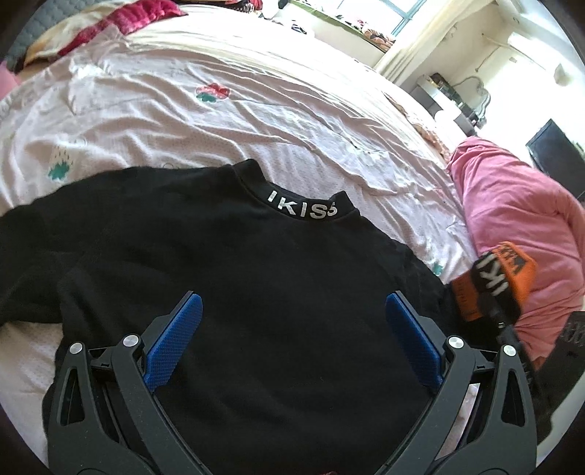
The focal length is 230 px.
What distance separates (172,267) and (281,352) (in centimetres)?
11.8

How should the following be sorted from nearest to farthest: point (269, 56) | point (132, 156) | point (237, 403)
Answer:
point (237, 403), point (132, 156), point (269, 56)

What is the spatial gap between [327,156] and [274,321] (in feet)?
0.871

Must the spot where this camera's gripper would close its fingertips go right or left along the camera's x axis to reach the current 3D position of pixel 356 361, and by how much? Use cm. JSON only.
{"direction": "right", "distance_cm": 6.6}

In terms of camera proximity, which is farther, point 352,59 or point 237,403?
point 352,59

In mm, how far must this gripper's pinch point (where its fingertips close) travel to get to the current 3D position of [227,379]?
93

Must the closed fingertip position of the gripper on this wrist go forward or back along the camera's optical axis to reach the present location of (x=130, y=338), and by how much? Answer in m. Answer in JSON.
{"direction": "back", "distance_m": 0.068}

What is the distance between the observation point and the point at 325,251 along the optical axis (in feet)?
0.836

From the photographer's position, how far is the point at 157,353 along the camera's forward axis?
0.207 feet

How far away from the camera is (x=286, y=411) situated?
0.467 ft

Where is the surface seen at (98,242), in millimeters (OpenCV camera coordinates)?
(-164, 7, 138)

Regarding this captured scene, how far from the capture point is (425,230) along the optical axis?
383 mm

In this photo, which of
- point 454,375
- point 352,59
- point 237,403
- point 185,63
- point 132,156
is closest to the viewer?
point 454,375

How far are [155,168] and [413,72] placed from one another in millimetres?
3146

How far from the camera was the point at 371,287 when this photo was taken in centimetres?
25.6

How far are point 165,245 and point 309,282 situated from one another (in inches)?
5.56

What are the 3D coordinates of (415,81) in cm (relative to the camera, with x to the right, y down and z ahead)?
(159.5, -197.6, 210.9)

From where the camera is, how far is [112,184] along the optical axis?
167 mm

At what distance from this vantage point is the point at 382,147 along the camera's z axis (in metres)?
0.473

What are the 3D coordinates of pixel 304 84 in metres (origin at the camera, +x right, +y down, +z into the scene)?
(0.031, -0.370, 0.474)

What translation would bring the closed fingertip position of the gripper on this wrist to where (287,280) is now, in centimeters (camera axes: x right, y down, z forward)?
(-0.5, 1.0, 8.3)

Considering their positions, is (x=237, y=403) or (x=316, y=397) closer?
(x=237, y=403)

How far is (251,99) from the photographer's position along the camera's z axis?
0.348m

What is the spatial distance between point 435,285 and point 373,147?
31.4cm

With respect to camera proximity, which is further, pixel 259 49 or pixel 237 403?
pixel 259 49

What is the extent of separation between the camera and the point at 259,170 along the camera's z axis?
0.834 feet
